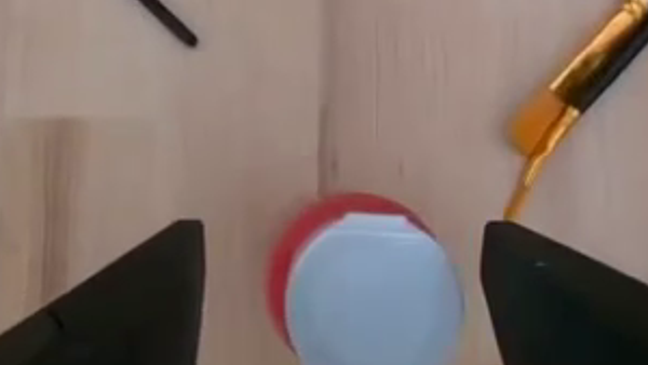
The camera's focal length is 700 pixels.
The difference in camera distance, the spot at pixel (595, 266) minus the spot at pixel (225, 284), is -112 millimetres.
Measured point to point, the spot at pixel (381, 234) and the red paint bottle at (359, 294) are 9 millimetres apart.
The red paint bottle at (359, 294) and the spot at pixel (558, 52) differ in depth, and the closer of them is the red paint bottle at (359, 294).
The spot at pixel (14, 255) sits 197 millimetres from the camera.
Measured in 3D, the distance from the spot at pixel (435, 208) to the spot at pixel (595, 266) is 117 millimetres.
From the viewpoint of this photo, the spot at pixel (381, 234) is 105 millimetres away.
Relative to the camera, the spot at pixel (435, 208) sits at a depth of 206 millimetres.
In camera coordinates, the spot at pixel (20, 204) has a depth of 197 millimetres.
